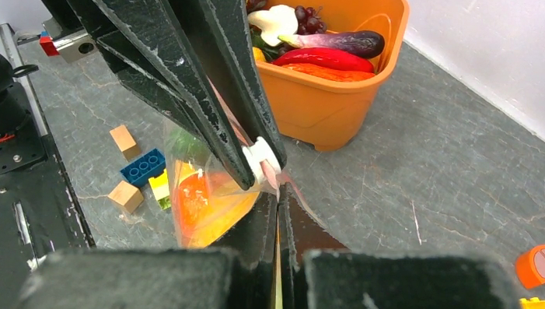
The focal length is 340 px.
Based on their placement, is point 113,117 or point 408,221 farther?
point 113,117

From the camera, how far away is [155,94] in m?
0.143

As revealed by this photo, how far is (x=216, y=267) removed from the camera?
1.32 inches

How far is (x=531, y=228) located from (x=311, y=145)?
13.78 inches

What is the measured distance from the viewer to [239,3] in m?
0.105

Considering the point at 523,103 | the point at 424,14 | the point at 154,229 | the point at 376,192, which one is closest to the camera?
the point at 154,229

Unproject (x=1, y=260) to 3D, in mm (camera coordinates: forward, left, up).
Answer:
(437, 345, -135)

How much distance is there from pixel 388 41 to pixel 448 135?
0.199 meters

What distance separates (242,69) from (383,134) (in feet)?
1.670

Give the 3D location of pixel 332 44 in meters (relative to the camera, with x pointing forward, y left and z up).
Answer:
(0.527, -0.095, 0.174)

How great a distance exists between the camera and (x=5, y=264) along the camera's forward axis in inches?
17.06

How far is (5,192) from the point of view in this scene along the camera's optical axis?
49.2 cm

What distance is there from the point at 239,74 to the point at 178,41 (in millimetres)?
21

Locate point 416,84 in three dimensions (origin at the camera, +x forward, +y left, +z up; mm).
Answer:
(655, -286, 139)

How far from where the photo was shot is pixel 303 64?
0.492 m

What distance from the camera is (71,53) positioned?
0.460 feet

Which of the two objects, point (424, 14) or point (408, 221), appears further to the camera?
point (424, 14)

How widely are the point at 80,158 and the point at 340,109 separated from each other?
408mm

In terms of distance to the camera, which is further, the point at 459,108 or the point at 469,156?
the point at 459,108

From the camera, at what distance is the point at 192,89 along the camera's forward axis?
106 millimetres

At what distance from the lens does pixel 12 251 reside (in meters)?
0.443

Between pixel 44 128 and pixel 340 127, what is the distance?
0.486 metres

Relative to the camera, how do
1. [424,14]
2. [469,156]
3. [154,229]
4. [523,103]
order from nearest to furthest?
[154,229]
[469,156]
[523,103]
[424,14]
